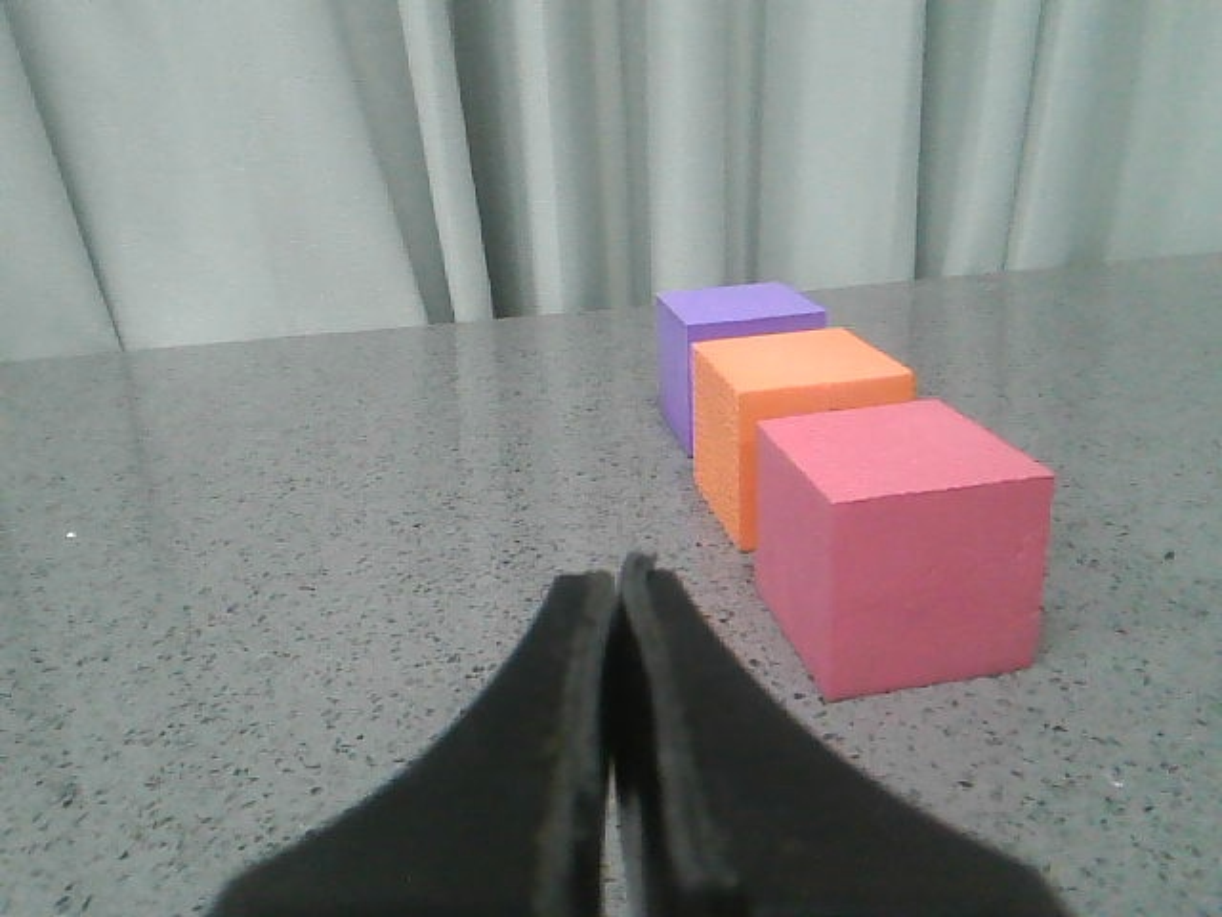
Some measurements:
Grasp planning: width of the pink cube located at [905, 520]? 8.5 centimetres.
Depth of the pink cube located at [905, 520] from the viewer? 23.5 centimetres.
